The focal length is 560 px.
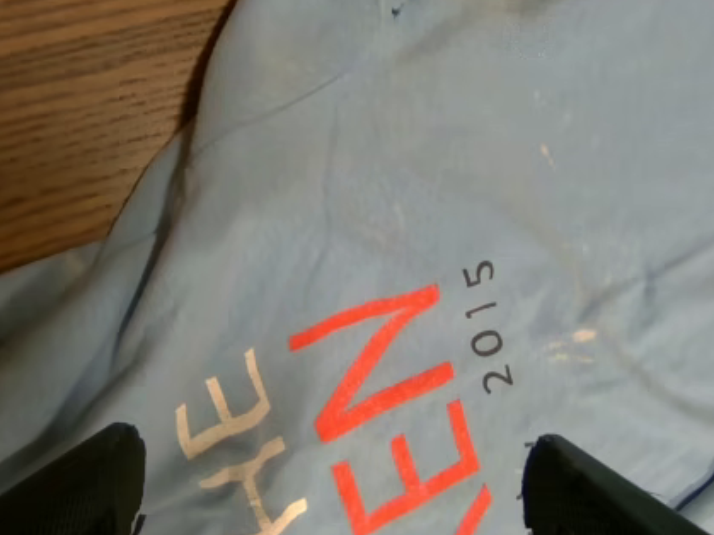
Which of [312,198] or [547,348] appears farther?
[547,348]

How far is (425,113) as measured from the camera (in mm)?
201

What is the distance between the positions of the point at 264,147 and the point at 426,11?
81 millimetres

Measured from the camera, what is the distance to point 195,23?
0.166 meters

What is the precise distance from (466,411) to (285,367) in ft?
0.248

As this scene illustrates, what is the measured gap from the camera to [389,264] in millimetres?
197

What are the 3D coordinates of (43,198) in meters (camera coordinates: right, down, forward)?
(-0.088, -0.019, 0.151)

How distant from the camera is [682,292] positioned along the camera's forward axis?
0.865ft

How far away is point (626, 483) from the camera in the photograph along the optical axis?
75 mm

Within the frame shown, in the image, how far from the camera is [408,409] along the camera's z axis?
20.3cm

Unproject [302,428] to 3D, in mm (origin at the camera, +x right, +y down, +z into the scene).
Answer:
(-18, 54, 186)

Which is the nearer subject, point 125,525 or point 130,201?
point 125,525

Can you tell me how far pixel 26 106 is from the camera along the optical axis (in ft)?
0.485

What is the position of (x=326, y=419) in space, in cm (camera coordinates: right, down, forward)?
(-1.1, 5.2, 18.9)

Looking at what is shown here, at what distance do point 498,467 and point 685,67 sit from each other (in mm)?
201

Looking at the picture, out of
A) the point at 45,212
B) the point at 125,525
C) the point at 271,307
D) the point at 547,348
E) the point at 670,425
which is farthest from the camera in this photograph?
the point at 670,425

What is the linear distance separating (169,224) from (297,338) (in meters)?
0.055

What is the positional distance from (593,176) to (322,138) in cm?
12.3

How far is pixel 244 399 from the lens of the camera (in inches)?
6.98

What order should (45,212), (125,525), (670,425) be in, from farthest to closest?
(670,425), (45,212), (125,525)

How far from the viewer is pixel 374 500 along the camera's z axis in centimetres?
19.8

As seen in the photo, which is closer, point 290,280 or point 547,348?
point 290,280
